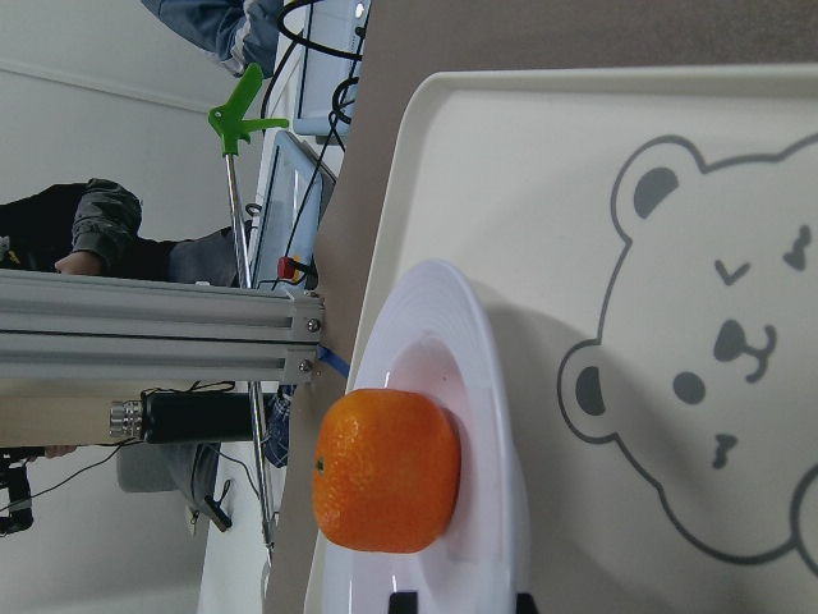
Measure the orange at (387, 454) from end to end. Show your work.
Real span ≈ 6.0 cm
Edges: (379, 550), (393, 390)
Span in pixels = sqrt((393 - 379)^2 + (550 - 390)^2) = 161 px
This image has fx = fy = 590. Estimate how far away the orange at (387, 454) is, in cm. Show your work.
Depth = focal length * real span / span in pixels = 590 * 6.0 / 161 = 22.0 cm
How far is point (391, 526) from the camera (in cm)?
21.6
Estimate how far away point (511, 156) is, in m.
0.245
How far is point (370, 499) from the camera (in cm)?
21.1
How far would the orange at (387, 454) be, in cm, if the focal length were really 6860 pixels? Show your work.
Depth = focal length * real span / span in pixels = 6860 * 6.0 / 161 = 255.7 cm
